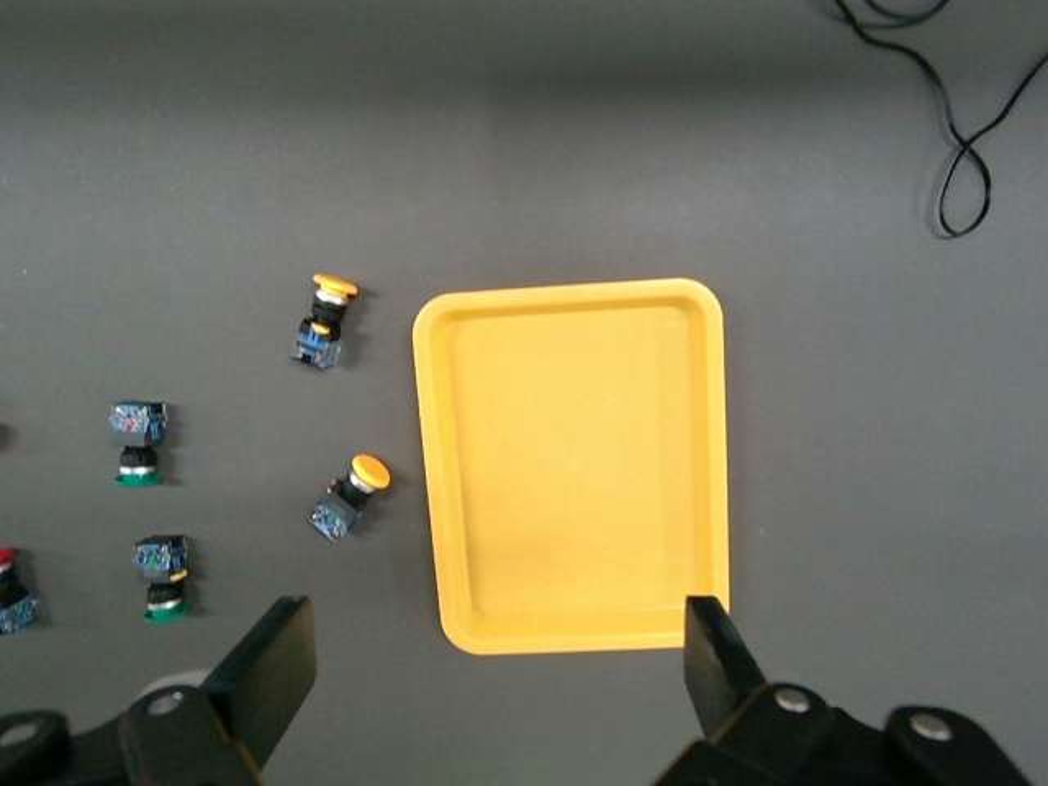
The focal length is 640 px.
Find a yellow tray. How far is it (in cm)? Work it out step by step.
Pixel: (569, 465)
Opposite edges: (565, 286), (585, 650)
Size in the image = √((585 − 565)² + (650 − 286)²) = 365 px
Physical size ≈ 33.3 cm
Depth = focal length × physical size ÷ size in the image = 640 × 33.3 ÷ 365 = 58.4 cm
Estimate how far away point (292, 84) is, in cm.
55.1
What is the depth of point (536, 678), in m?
0.624
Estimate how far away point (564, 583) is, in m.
0.606
